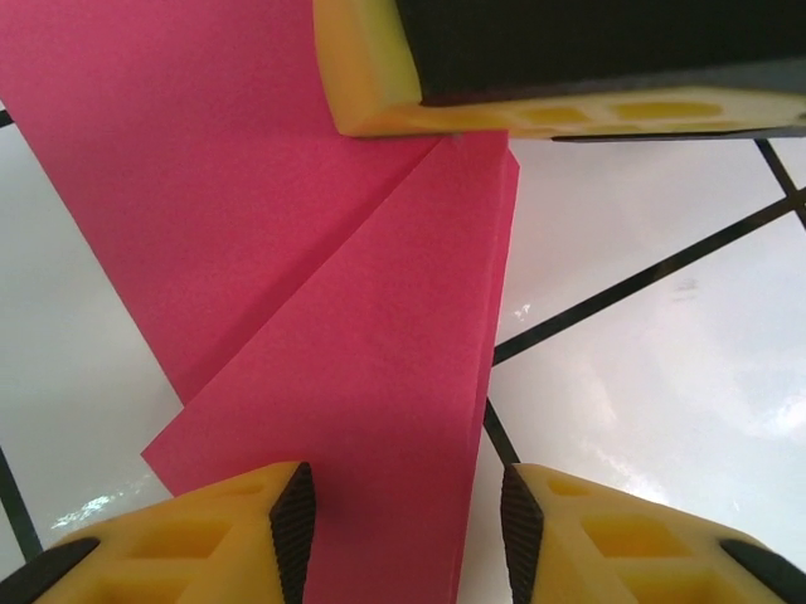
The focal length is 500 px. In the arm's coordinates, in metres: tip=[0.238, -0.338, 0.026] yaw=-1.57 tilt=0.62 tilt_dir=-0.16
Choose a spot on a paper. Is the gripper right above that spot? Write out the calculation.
Paper: at (367, 354)
Going straight down, the gripper lands at: (399, 472)
Error right in the image ≈ -0.008 m
Error up in the image ≈ 0.026 m
Image right, in the arm's axes = (cos(yaw), sin(yaw)) = (cos(-1.57), sin(-1.57)) = (0.001, -1.000)
Image up, in the arm's axes = (-sin(yaw), cos(yaw)) = (1.000, 0.001)
Move = error right × image right + error up × image up = -0.008 × (0.001, -1.000) + 0.026 × (1.000, 0.001) = (0.026, 0.008) m
Target = tip + move = (0.238, -0.338) + (0.026, 0.008) = (0.264, -0.330) m
Distance to move = √(0.026² + 0.008²) = 0.027 m
Lined up (within 0.02 m)? 0.027 ≥ 0.02, so no
